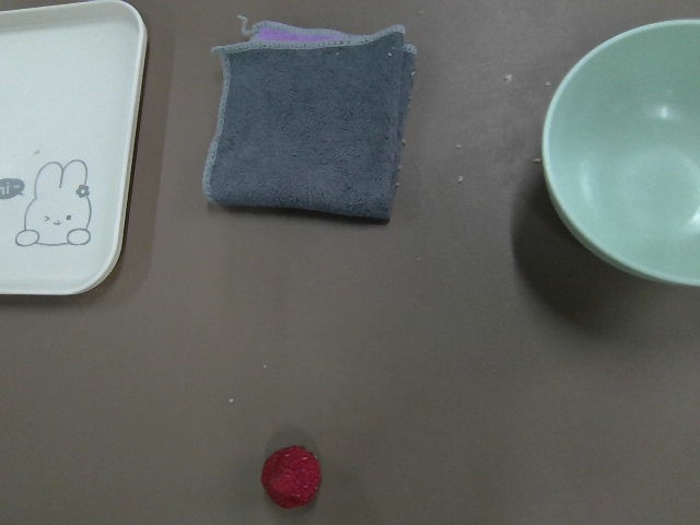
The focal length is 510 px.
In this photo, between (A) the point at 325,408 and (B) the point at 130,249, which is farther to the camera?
(B) the point at 130,249

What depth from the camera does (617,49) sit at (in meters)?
0.257

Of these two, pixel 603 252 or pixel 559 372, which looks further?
pixel 559 372

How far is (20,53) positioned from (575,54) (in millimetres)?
410

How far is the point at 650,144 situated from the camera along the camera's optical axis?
0.287 metres

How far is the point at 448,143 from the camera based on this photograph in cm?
31.7

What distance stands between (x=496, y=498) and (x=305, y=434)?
11.0 cm

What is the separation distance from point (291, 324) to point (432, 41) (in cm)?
20.7

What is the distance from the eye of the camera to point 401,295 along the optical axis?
302mm

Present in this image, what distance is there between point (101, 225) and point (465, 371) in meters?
0.260

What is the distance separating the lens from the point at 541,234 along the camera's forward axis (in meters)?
0.295

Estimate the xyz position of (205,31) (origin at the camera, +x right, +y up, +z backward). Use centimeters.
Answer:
(-10.7, 16.8, -37.0)

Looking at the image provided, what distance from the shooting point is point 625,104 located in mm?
282

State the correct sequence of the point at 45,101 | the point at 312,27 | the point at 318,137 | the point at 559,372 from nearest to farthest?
the point at 559,372 < the point at 318,137 < the point at 312,27 < the point at 45,101

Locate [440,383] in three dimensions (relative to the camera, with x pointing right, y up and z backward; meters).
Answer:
(0.051, -0.070, -0.288)

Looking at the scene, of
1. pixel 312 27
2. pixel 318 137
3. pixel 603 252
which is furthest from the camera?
pixel 312 27

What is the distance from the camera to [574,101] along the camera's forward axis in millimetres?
261

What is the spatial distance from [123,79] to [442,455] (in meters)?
0.338

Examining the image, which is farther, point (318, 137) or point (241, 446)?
point (318, 137)

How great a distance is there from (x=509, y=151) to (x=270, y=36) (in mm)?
177

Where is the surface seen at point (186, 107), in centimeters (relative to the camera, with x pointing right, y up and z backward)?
(-11.7, 10.9, -35.9)

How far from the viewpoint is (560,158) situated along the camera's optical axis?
0.260 meters

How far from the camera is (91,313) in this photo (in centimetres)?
33.7
